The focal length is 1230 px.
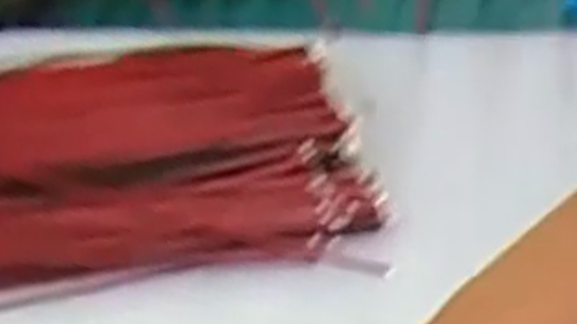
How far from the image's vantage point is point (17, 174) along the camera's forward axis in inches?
14.04

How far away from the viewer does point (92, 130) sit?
0.371 meters

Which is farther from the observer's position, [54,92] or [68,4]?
[68,4]

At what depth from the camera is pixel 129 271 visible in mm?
332

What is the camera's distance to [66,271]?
0.333 metres

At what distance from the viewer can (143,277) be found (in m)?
0.330

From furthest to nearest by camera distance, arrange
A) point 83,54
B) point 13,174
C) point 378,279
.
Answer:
1. point 83,54
2. point 13,174
3. point 378,279

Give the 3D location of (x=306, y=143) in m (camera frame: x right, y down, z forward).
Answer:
(0.005, -0.005, 0.353)

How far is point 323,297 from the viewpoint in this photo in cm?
32.3

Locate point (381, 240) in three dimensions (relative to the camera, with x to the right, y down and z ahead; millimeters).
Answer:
(25, 21, 331)

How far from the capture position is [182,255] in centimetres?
33.3

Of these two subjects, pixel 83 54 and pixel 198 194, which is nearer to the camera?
pixel 198 194

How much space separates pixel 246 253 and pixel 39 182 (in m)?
0.065

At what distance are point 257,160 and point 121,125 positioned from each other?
1.79 inches

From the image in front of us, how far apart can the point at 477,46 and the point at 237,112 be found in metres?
0.089

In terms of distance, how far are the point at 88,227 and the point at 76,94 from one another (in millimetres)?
58

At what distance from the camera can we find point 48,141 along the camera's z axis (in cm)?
36.8

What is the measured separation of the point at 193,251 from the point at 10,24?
0.164 metres

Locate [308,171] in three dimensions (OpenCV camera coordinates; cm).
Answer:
(0.6, 0.3, 35.0)

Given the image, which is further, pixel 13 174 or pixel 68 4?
pixel 68 4

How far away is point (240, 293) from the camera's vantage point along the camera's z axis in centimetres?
32.6

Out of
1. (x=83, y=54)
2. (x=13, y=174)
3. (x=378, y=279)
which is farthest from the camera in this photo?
(x=83, y=54)

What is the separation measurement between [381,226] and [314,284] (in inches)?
1.05
